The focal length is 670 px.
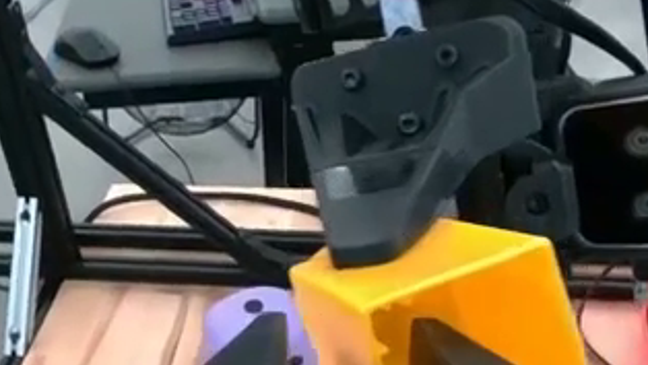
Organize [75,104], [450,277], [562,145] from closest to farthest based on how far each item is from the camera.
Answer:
1. [450,277]
2. [562,145]
3. [75,104]

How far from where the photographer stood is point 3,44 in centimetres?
55.2

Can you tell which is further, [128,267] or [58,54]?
[58,54]

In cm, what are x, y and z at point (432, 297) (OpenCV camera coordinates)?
(1.7, 1.8, 10.3)

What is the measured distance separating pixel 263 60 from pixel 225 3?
17.6cm

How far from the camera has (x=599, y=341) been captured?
64.0 cm

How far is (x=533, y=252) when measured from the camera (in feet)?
0.342

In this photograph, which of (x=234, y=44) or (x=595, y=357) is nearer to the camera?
(x=595, y=357)

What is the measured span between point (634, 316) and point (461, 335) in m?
0.644

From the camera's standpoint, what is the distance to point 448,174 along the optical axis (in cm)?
14.3

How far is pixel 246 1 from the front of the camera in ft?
3.683

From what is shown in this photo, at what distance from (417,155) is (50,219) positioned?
59.4cm

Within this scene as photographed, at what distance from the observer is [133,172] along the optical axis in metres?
0.619

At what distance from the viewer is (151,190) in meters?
0.628

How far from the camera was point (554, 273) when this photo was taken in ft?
0.345

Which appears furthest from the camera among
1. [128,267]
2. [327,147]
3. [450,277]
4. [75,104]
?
[128,267]

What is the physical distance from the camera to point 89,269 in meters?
0.701

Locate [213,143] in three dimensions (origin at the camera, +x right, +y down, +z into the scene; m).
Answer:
(-0.413, -0.143, 2.489)

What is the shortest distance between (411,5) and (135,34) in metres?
0.974

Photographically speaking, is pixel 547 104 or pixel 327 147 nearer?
pixel 327 147

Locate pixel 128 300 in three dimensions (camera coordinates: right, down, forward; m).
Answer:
(-0.203, 0.122, 0.679)

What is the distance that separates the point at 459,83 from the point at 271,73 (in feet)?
2.763

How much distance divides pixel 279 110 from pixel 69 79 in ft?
1.027
